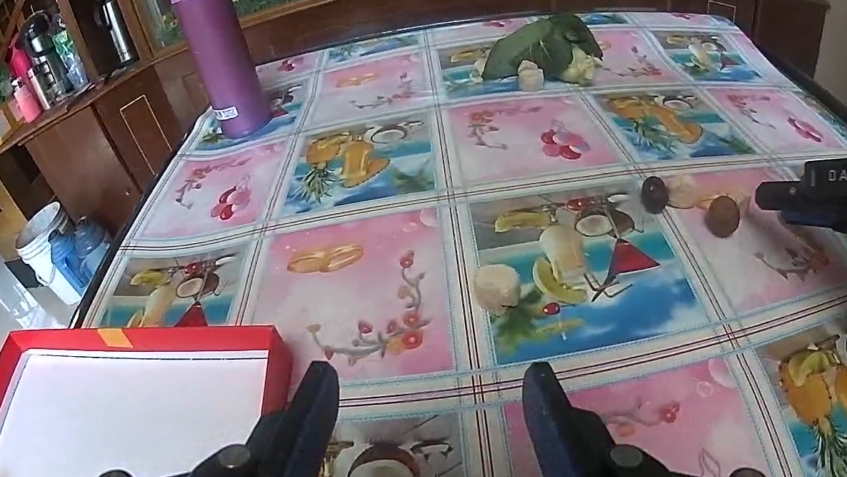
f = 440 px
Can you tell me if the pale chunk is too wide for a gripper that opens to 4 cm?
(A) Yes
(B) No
B
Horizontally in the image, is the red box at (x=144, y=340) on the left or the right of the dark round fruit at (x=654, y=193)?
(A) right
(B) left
B
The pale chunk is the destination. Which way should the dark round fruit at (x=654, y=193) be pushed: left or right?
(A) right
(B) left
B
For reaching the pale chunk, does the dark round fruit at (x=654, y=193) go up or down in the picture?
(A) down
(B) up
A
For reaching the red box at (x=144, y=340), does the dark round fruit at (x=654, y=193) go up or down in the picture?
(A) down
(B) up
A
